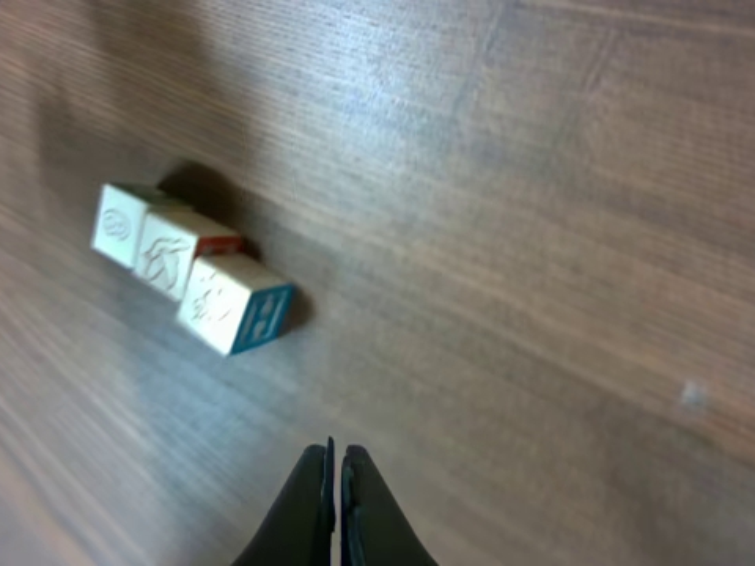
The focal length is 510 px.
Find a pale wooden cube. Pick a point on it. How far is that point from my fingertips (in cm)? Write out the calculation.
Where the fingertips would meet: pixel (335, 468), depth: about 9.5 cm
Pale wooden cube: pixel (238, 297), depth: about 19.3 cm
Ahead = object depth - fingertip depth = 19.3 - 9.5 = 9.8 cm
Right of the fingertips: about -3.7 cm
Down from the fingertips: about -2.9 cm
Straight-line distance = sqrt(ahead^2 + right^2 + down^2) = sqrt(9.8^2 + (-3.7)^2 + (-2.9)^2) = 10.9 cm
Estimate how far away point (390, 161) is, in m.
0.19
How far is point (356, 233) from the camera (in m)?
0.20
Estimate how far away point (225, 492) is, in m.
0.25
